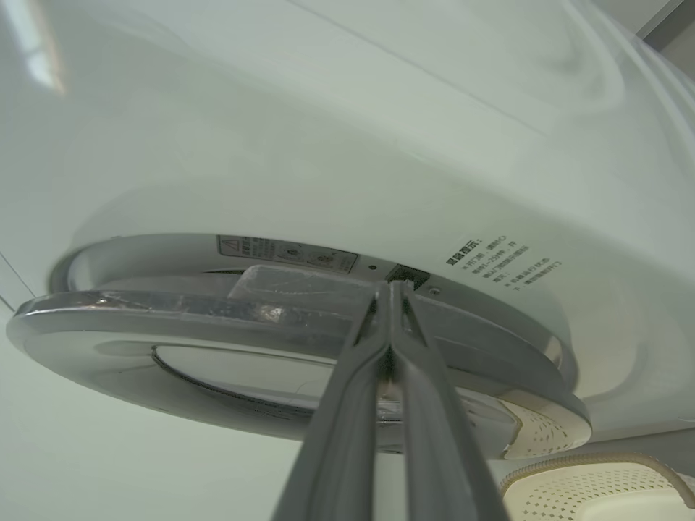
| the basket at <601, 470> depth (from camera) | 33.6 cm |
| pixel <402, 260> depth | 16.3 cm |
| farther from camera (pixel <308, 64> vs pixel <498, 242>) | pixel <498, 242> |
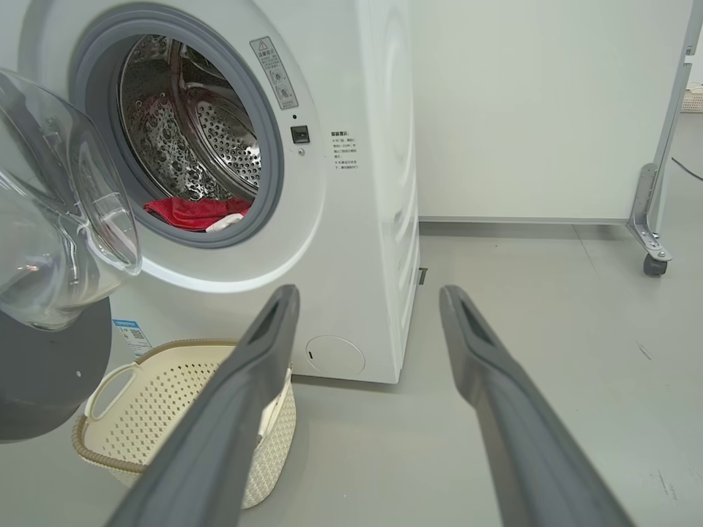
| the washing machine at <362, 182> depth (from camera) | 46.1 cm |
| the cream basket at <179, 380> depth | 64.6 cm |
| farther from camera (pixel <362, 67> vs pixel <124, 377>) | pixel <124, 377> |
